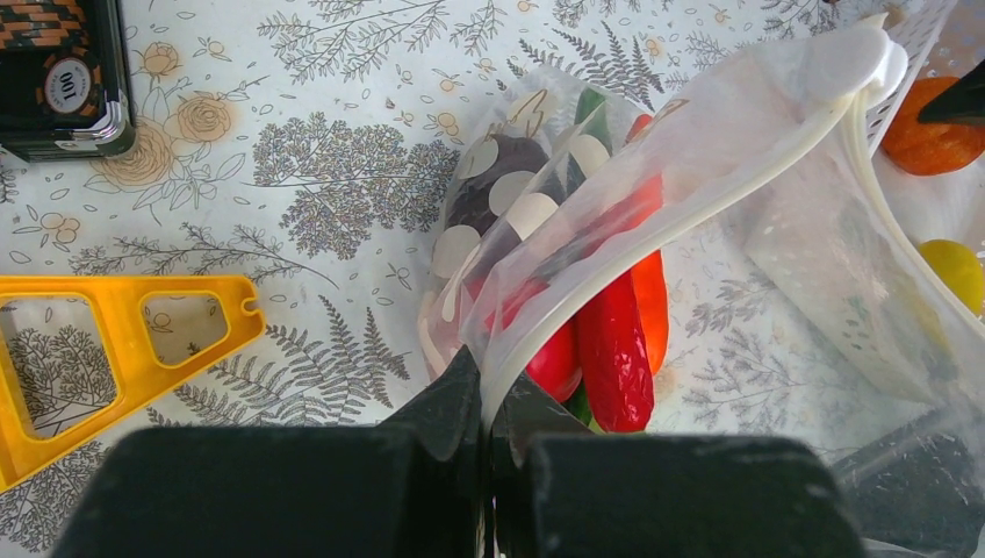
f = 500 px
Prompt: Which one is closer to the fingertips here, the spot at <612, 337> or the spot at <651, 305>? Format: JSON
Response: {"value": "spot at <612, 337>"}

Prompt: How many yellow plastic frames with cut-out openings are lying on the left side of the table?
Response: There is one yellow plastic frame.

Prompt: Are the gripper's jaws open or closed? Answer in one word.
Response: Closed

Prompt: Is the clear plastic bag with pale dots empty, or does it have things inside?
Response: It has things inside.

